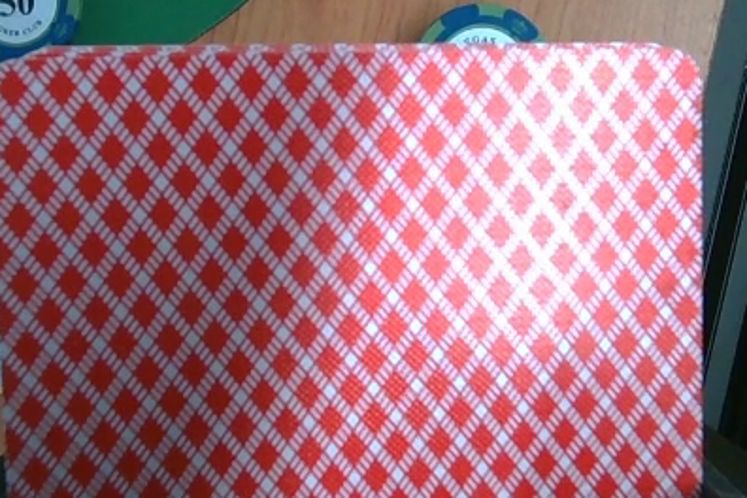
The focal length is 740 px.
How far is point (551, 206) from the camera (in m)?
0.070
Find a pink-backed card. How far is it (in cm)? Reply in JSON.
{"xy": [349, 310], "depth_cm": 6.8}
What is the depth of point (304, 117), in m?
0.067
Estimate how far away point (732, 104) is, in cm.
24.6
